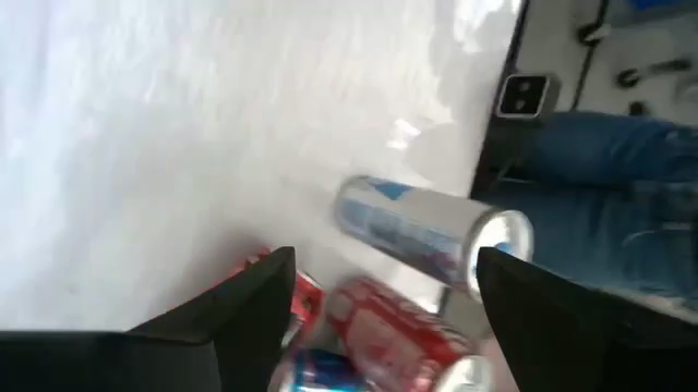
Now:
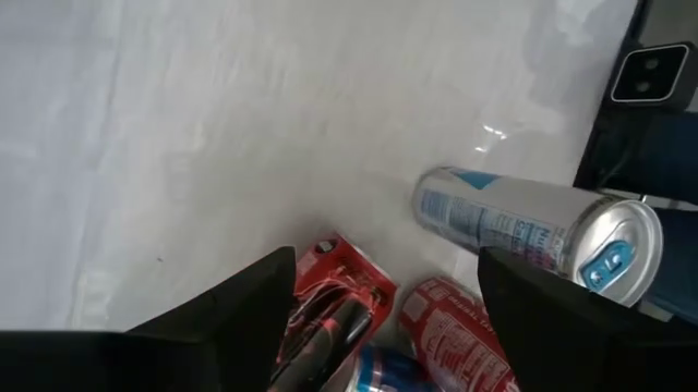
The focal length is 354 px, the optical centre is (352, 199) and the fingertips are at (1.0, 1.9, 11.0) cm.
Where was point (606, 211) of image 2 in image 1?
[492, 220]
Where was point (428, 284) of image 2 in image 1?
[352, 286]
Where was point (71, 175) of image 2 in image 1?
out of view
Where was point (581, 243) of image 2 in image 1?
[474, 247]
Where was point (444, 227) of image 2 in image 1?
[365, 233]
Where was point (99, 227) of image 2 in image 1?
out of view
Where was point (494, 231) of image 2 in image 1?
[408, 238]
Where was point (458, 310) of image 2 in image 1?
[379, 307]
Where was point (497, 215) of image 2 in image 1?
[409, 223]
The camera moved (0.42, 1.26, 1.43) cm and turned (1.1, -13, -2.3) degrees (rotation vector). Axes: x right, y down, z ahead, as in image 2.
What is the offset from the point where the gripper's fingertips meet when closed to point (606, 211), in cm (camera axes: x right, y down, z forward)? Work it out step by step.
Match in image 1: (492, 220)
Lens distortion: small
Corrected for the turn = (492, 220) rotated by (-1.1, 13, 2.3) degrees = (595, 238)
Disparity in y = 238 - 211 = 27 px
Pixels from centre = 238 - 199 = 39 px
Depth = (focal length × move down - pixels from centre × move ahead) / disparity = (354 × 1.26 - 39 × 1.43) / 27 = (446.04 - 55.77) / 27 = 390.27 / 27 = 14.5 cm
Right of the camera ≈ 10.6 cm
Down from the camera ≈ 0.5 cm
Offset = (right, down, depth) - fingertips = (10.6, 0.5, 14.5) - (1.0, 1.9, 11.0) = (9.6, -1.4, 3.5) cm
Between the fingers? no
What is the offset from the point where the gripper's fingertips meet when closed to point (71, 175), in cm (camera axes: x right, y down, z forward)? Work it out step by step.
Match in image 1: out of view, so can't triangulate
Depth ≈ 19.1 cm
Right of the camera ≈ -15.4 cm
Down from the camera ≈ -1.3 cm
Offset = (right, down, depth) - fingertips = (-15.4, -1.3, 19.1) - (1.0, 1.9, 11.0) = (-16.4, -3.2, 8.1) cm
Between the fingers? no
